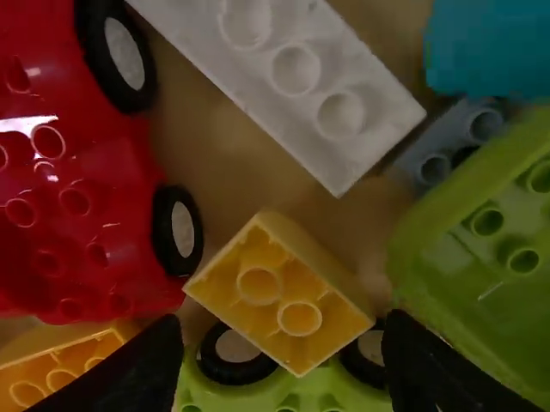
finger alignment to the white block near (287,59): right by 0.00 m and up by 0.07 m
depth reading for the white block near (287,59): 0.09 m
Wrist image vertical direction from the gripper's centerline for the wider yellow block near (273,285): up
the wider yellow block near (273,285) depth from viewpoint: 0.10 m
